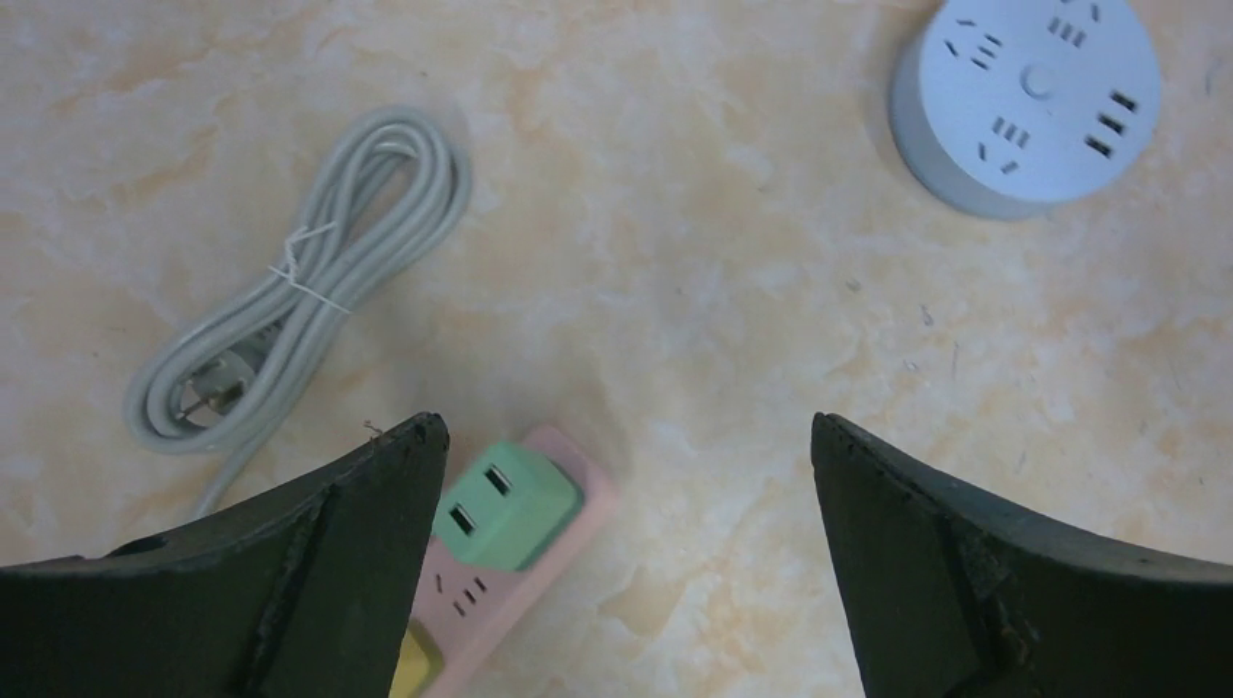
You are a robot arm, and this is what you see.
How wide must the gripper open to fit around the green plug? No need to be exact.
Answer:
5 cm
